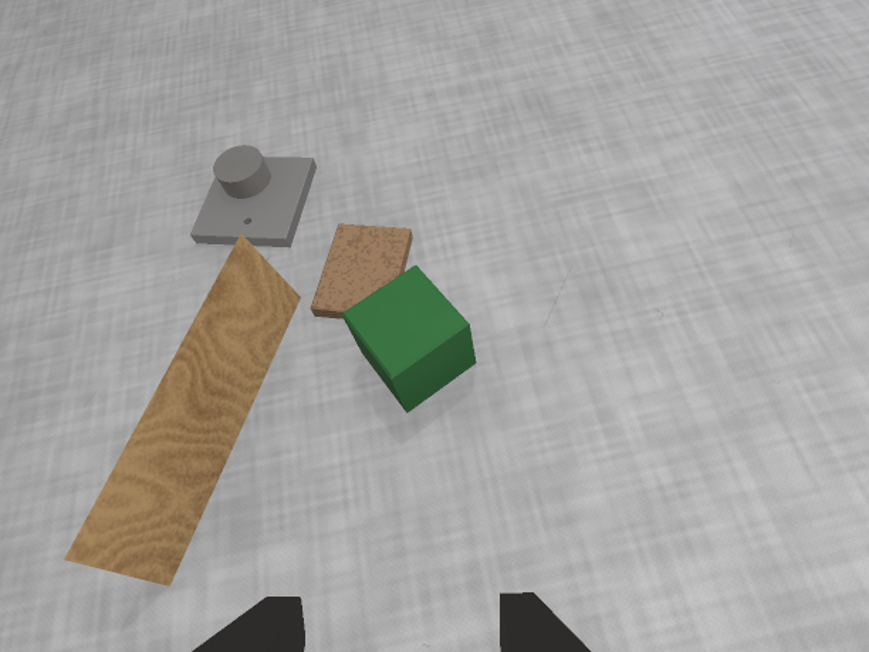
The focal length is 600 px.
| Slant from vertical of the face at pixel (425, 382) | 0° |
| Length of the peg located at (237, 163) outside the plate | 0.6 in |
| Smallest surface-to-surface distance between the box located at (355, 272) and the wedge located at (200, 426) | 0.5 in |
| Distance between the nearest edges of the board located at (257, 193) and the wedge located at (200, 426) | 1.3 in |
